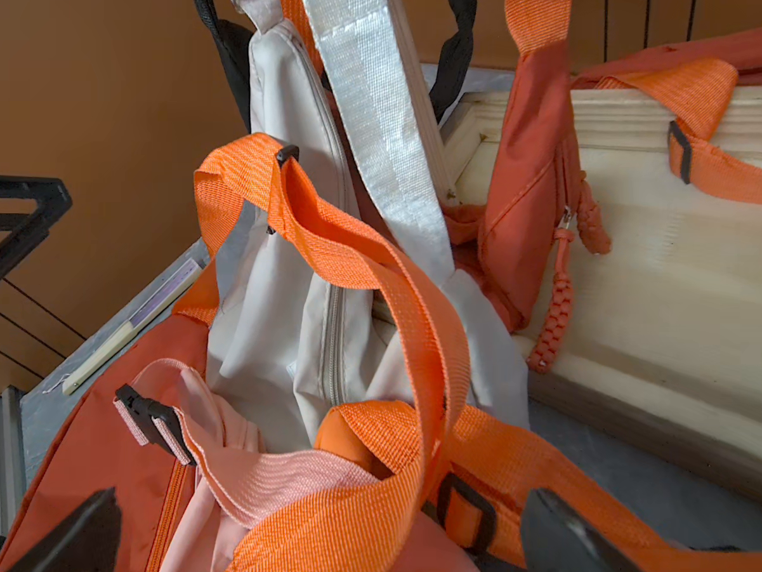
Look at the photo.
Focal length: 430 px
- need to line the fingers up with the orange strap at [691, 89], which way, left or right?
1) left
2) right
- 2
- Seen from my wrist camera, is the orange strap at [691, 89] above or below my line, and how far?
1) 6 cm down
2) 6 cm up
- 2
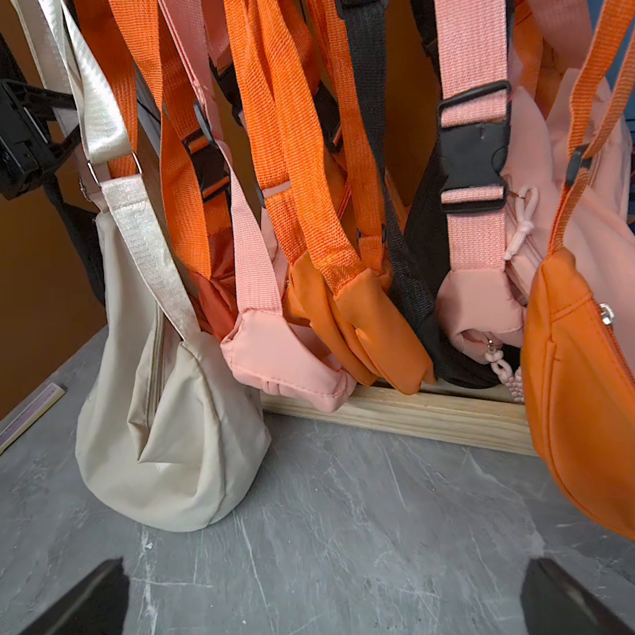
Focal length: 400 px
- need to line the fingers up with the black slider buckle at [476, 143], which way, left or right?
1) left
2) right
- 2
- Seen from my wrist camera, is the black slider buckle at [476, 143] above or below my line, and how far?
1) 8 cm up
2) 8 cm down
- 1
